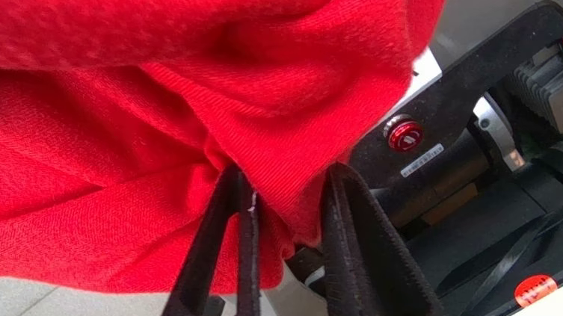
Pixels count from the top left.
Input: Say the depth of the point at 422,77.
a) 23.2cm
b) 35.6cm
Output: b
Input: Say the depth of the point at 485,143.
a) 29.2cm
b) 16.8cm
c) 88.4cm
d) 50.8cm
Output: d
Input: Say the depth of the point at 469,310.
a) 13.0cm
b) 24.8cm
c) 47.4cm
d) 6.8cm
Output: b
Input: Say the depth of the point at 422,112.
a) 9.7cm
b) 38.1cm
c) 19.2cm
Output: b
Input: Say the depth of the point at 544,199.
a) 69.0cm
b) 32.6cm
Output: b
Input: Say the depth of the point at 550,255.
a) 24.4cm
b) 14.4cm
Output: a
